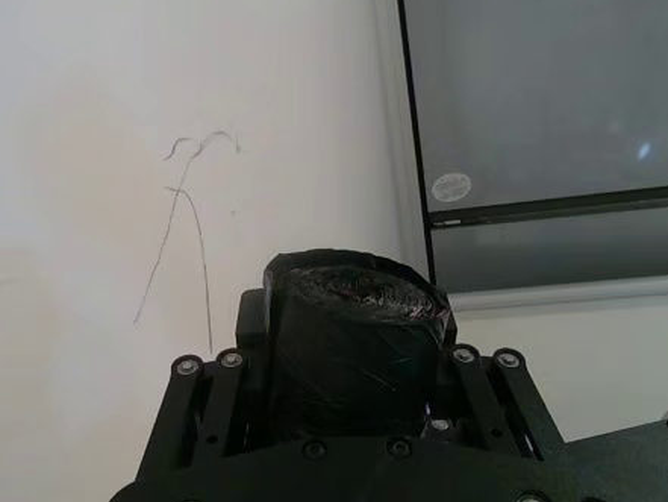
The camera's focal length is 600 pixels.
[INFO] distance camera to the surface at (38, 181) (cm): 25.9
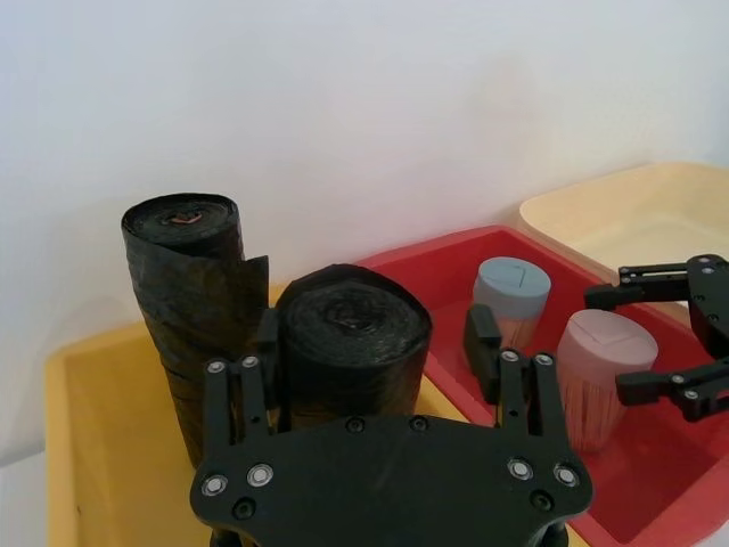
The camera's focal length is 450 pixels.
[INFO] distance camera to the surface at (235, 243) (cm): 19.7
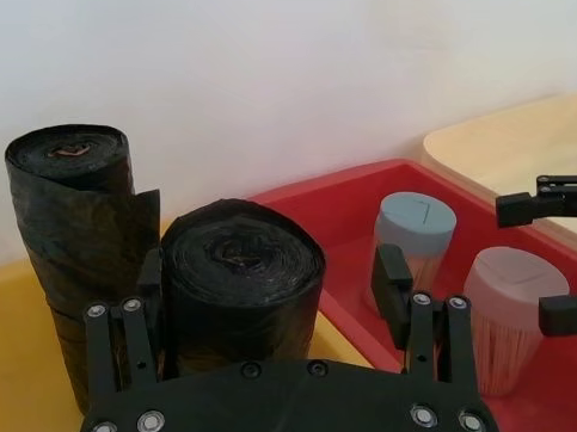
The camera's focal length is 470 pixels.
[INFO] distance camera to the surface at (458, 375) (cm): 13.5
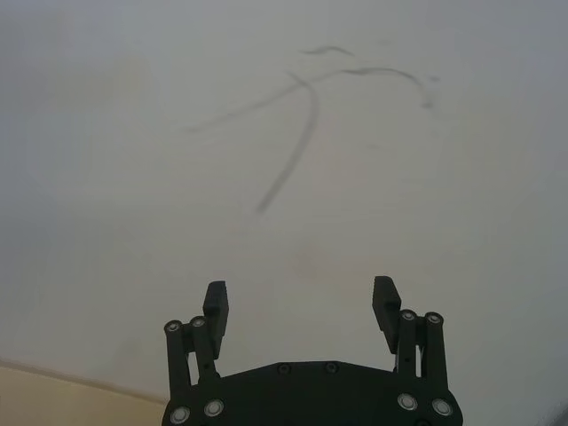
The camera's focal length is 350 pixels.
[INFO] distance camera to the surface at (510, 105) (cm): 24.0
